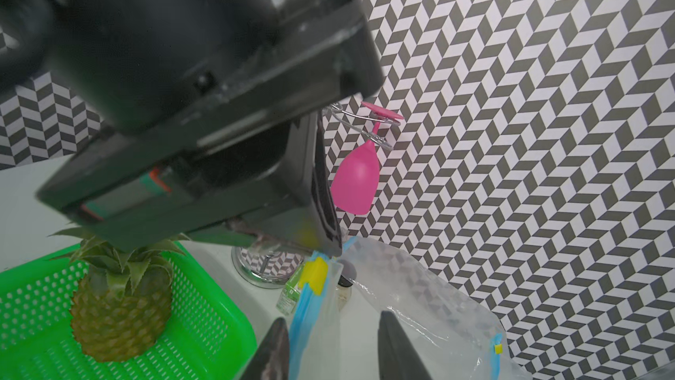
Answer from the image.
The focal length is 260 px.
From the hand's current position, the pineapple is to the left.
